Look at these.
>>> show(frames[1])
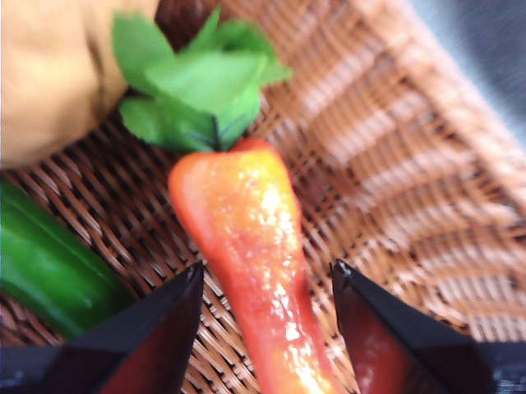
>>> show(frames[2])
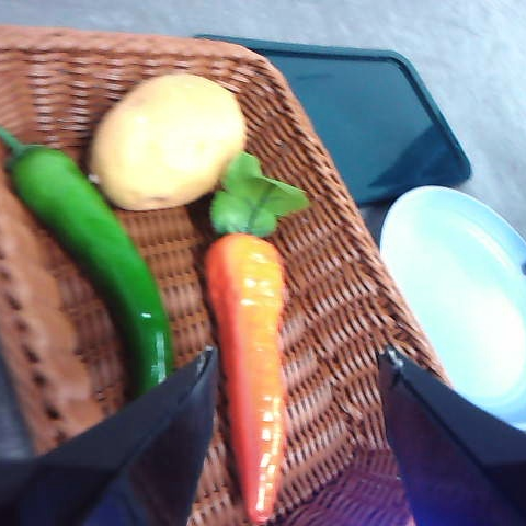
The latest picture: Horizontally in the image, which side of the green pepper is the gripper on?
right
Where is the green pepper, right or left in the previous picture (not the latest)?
left
